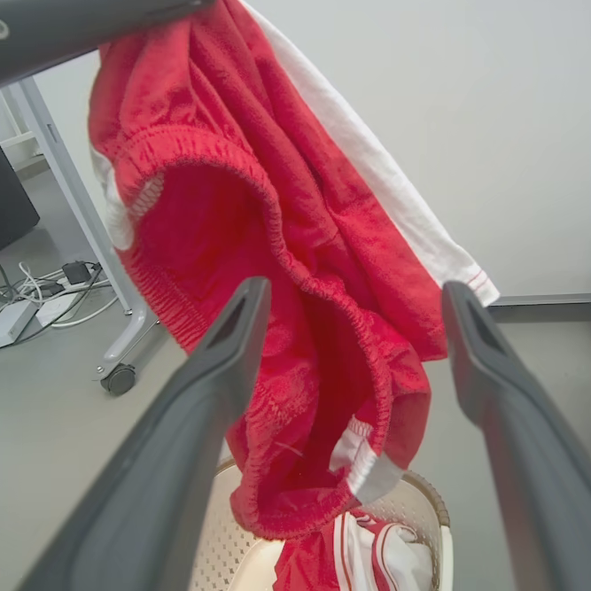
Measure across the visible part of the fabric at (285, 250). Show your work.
Physical size ≈ 18.6 cm
Edge pixels: (168, 26), (402, 474)
Size in the image = √((402 − 168)² + (474 − 26)²) = 505 px
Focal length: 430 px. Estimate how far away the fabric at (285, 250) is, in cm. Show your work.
Depth = focal length × physical size ÷ size in the image = 430 × 18.6 ÷ 505 = 15.8 cm
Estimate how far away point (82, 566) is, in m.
0.05
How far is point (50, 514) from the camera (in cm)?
66.2
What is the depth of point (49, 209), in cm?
210.7
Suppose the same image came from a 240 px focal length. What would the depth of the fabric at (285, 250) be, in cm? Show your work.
Depth = focal length × physical size ÷ size in the image = 240 × 18.6 ÷ 505 = 8.8 cm
